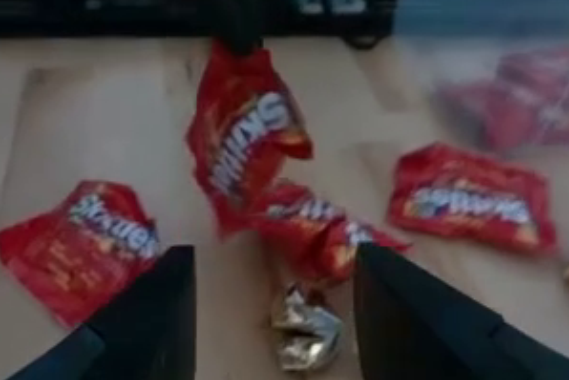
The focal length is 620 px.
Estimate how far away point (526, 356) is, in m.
0.065
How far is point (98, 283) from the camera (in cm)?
26.8
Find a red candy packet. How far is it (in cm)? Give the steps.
Location: (84, 247)
Edge pixels: (27, 287), (136, 200)
Size in pixels = √((136 - 27)² + (287 - 200)²) = 139 px
Real size ≈ 6.4 cm
Depth = focal length × real size / size in pixels = 620 × 6.4 / 139 = 28.5 cm
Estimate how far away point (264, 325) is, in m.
0.270
